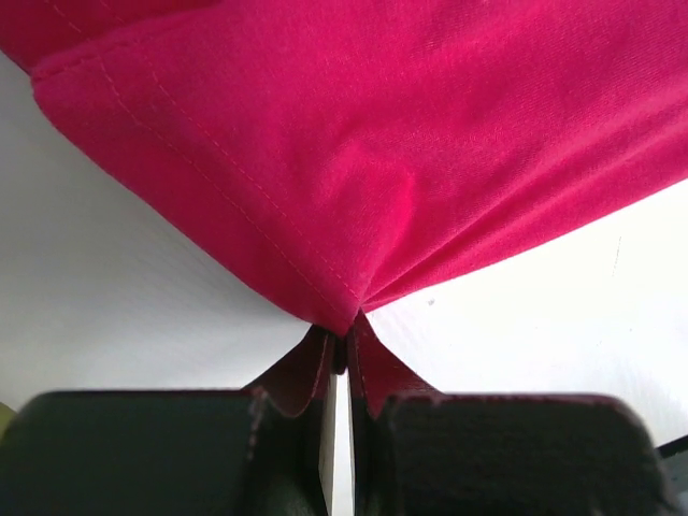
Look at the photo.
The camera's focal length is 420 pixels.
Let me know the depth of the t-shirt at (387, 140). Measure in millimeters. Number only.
128
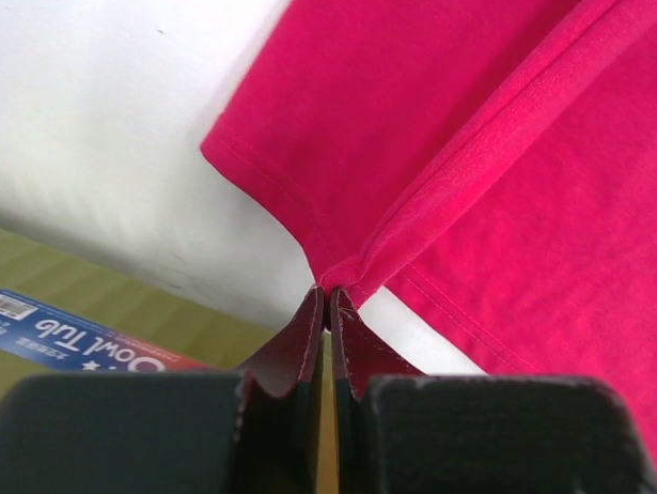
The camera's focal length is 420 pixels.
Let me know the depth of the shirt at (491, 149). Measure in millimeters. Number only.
159
